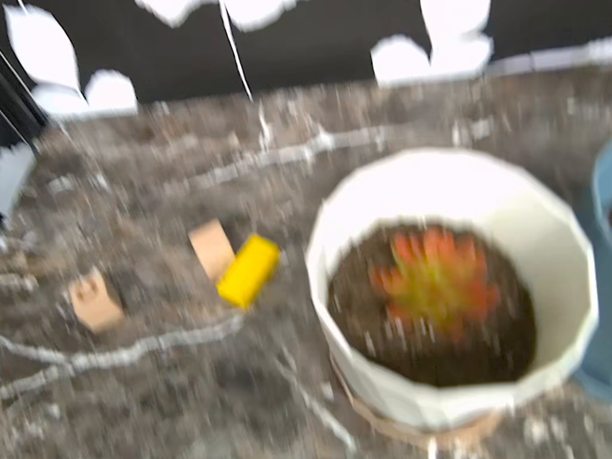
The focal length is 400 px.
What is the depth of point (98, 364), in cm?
33.7
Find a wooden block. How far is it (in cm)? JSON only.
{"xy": [97, 311], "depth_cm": 33.8}
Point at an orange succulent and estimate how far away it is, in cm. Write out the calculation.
Location: (434, 286)
Edges: (423, 320), (451, 234)
Size in the image = √((451 - 423)² + (320 - 234)²) = 90 px
Physical size ≈ 5.2 cm
Distance = focal length · physical size / size in the image = 400 · 5.2 / 90 = 23.1 cm
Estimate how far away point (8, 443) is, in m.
0.31
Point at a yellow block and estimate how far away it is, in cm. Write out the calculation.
Location: (255, 261)
Edges: (229, 301), (269, 241)
Size in the image = √((269 - 229)² + (301 - 241)²) = 72 px
Physical size ≈ 6.3 cm
Distance = focal length · physical size / size in the image = 400 · 6.3 / 72 = 35.0 cm
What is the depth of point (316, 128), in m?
0.45
